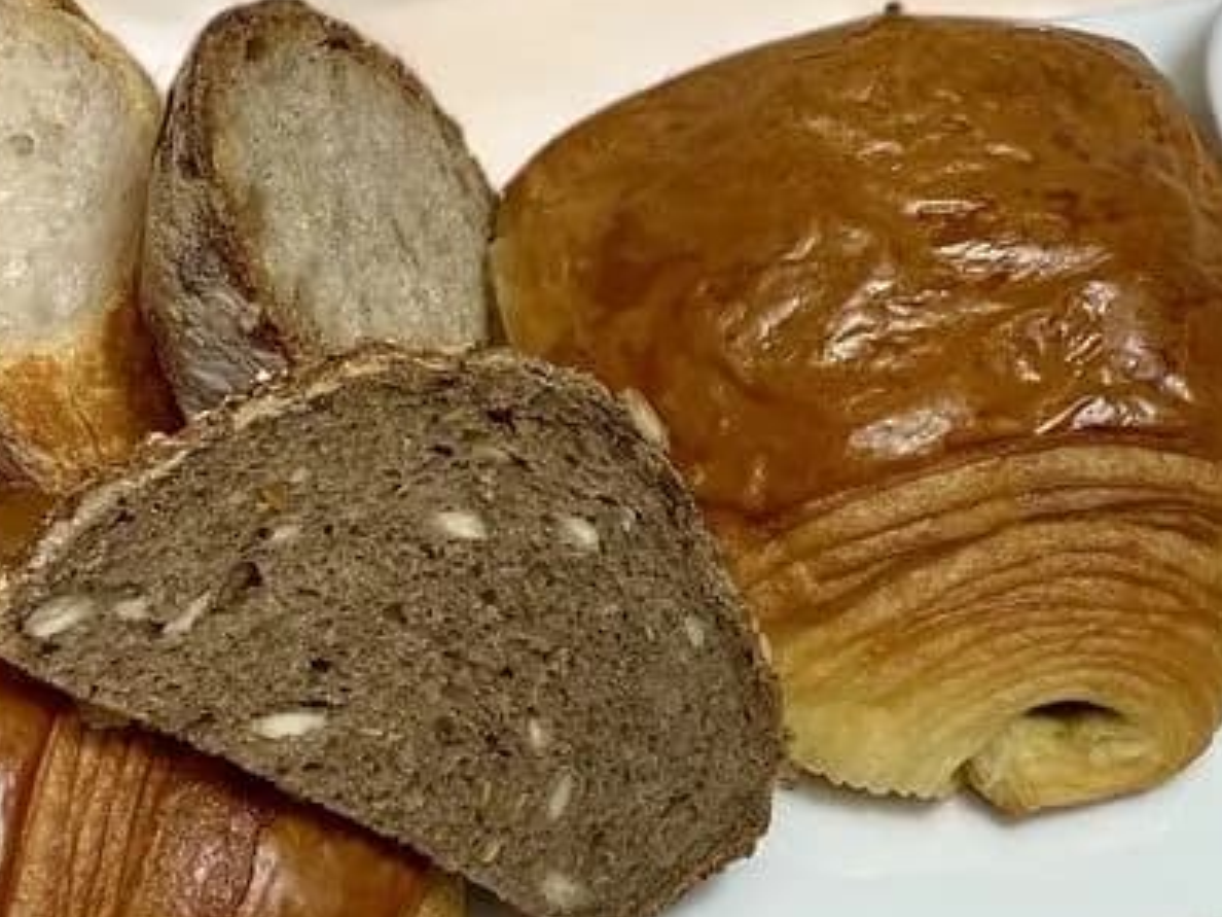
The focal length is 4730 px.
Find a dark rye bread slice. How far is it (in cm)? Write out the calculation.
Location: (430, 628)
Edge pixels: (66, 510), (782, 745)
Apparent size = sqrt((782 - 66)^2 + (745 - 510)^2) = 754 px
Actual size: about 8.9 cm
Distance = focal length * actual size / apparent size = 4730 * 8.9 / 754 = 55.8 cm
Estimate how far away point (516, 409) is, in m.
0.552
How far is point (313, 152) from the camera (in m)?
0.590
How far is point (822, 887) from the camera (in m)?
0.599
